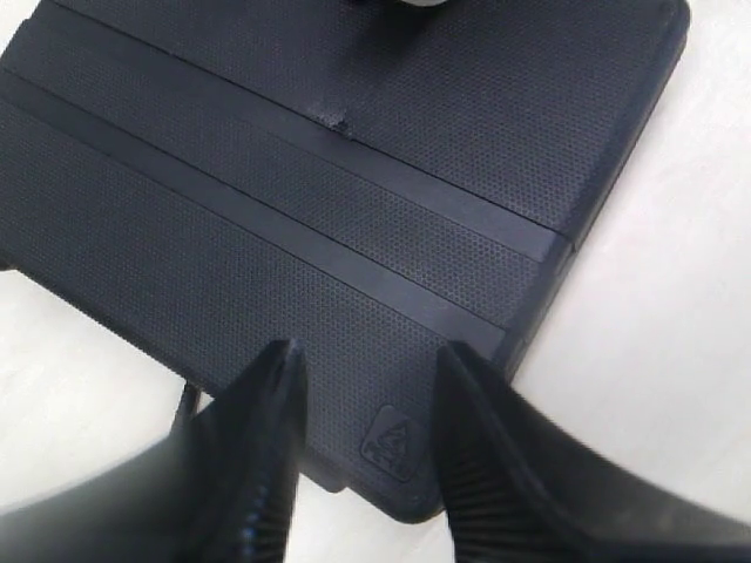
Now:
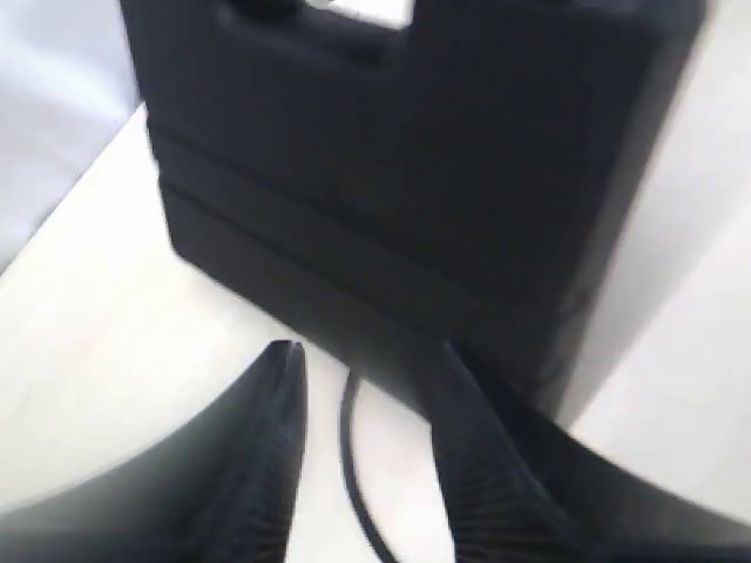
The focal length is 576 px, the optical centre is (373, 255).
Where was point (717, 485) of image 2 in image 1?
[734, 461]
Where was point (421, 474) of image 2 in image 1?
hidden
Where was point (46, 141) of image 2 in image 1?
out of view
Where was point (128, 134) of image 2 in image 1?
out of view
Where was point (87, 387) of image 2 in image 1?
out of view
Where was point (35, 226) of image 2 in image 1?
out of view
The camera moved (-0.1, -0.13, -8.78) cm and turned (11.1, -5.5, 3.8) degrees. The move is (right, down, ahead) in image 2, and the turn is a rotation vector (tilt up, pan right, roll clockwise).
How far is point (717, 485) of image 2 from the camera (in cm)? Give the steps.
Match in image 1: (734, 461)
Lens distortion: small
Without the rotation = (734, 461) rotated by (-11.1, 5.5, -3.8) degrees = (877, 588)
Parallax in x = 877 - 717 = 160 px
Pixels from centre = 877 - 373 = 504 px
Depth = (focal length * move right - pixels from centre * move ahead) / parallax = (576 * (-0.1) - 504 * (-8.78)) / 160 = (-57.6 - (-4425.12)) / 160 = 4367.52 / 160 = 27.3 cm
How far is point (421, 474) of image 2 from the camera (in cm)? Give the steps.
Match in image 1: hidden, so can't triangulate
Depth ~ 32.5 cm
